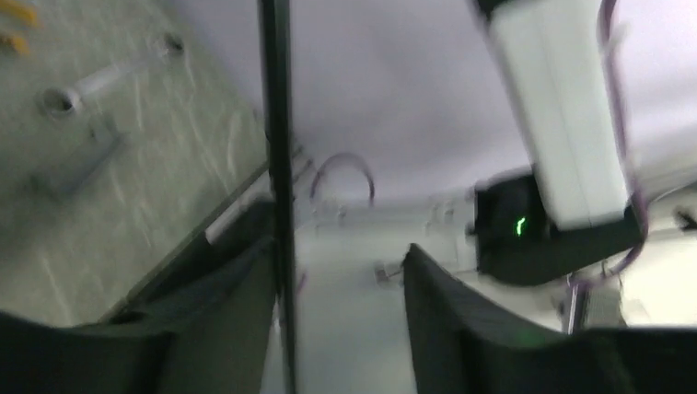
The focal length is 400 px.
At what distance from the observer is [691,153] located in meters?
0.522

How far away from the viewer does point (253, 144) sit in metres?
0.643

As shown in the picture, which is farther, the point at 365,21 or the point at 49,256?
the point at 365,21

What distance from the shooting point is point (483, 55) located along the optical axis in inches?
21.23

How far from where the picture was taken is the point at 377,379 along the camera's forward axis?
0.675 metres

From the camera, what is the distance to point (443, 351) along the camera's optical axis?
0.073 m

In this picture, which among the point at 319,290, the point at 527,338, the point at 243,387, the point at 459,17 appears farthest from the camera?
the point at 319,290

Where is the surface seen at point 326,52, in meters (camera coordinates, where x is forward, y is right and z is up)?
(0.610, -0.033, 0.221)

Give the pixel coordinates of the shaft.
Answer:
[276,162]

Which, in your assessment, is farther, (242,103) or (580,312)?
(242,103)

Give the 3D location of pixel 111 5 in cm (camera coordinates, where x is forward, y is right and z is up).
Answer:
(53.1, -31.2, 25.3)

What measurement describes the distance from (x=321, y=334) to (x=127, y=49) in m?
0.484

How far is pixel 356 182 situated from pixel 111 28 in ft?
1.422

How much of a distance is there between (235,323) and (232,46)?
2.101ft

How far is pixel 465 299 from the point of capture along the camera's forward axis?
9.0 cm

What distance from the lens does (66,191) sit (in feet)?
1.348

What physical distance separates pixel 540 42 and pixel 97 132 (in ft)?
1.509

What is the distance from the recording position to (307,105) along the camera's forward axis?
67.6cm
